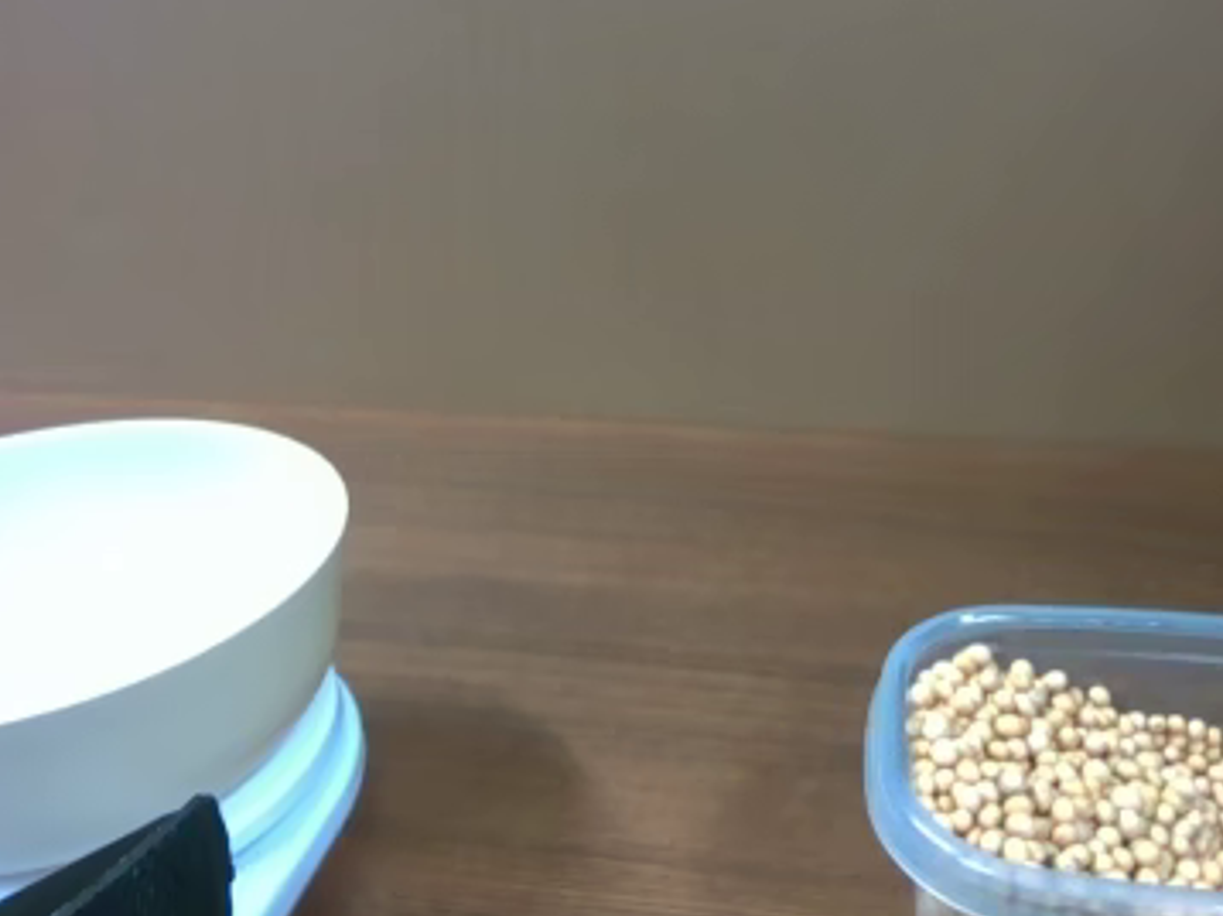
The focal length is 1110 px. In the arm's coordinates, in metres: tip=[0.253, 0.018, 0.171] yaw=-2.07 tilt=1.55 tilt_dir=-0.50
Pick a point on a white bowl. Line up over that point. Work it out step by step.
White bowl: pixel (8, 640)
Where the gripper would land: below the image
Gap right in the image: about -0.246 m
Gap up in the image: about 0.223 m
Image right, in the arm's axes = (cos(yaw), sin(yaw)) = (cos(-2.07), sin(-2.07)) = (-0.479, -0.878)
Image up, in the arm's axes = (-sin(yaw), cos(yaw)) = (0.878, -0.479)
Move = gap right * image right + gap up * image up = -0.246 * (-0.479, -0.878) + 0.223 * (0.878, -0.479) = (0.314, 0.109) m
Target = tip + move = (0.253, 0.018) + (0.314, 0.109) = (0.567, 0.127) m
Distance to move = sqrt(0.314^2 + 0.109^2) = 0.332 m
Lined up already (within 0.02 m)? 0.332 >= 0.02, so no
